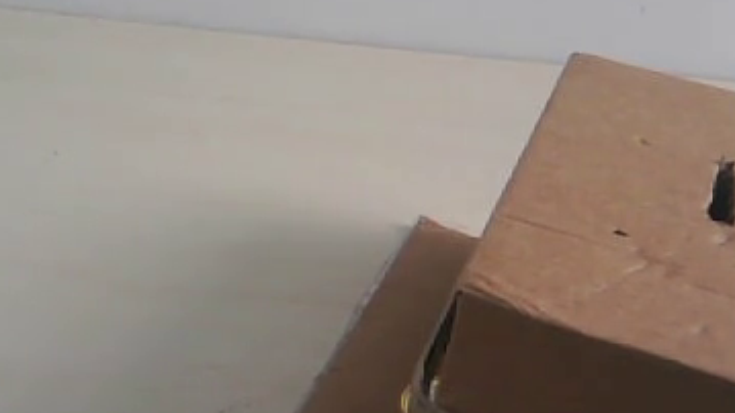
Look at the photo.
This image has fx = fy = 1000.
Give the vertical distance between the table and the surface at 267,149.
0 mm
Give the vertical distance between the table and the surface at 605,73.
109 mm
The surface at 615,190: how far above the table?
109 mm
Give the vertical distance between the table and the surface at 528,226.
109 mm
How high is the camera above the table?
276 mm
